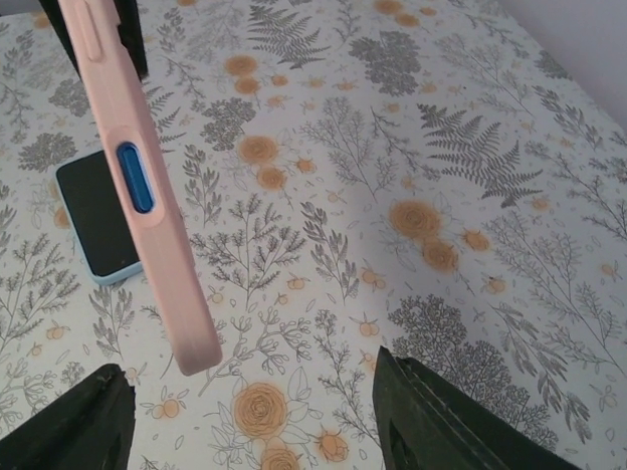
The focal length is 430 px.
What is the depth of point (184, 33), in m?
0.58
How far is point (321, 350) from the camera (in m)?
0.34
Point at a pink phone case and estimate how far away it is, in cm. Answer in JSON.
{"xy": [107, 68], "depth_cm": 11.1}
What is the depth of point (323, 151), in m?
0.45
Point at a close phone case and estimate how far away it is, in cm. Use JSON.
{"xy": [116, 274], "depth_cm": 36.9}
